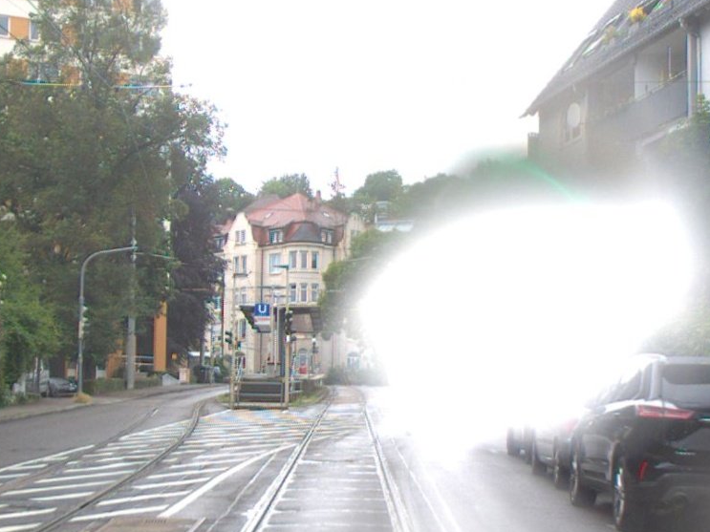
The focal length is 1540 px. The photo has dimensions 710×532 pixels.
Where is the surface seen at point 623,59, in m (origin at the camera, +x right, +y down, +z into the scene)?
(9.18, -6.71, 53.00)

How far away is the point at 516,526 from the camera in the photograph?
49.7 feet

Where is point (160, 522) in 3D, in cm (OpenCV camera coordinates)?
(-192, 241, 1512)

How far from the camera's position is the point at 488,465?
965 inches

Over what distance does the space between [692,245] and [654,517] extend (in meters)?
28.0

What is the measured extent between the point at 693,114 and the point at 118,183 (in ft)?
115

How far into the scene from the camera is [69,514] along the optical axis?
1605cm

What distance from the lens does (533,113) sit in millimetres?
60713

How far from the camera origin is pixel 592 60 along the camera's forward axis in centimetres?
5558

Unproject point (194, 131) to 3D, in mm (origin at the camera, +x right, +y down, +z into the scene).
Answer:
(-7655, -6087, 74107)

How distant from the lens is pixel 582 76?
5591 cm

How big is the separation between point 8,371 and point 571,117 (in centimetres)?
2184

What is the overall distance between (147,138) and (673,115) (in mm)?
32554

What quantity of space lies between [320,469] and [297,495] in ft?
15.2

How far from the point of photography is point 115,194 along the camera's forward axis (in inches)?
2967

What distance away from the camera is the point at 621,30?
55816mm

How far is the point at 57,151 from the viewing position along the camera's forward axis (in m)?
72.8

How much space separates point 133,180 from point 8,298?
2152 cm
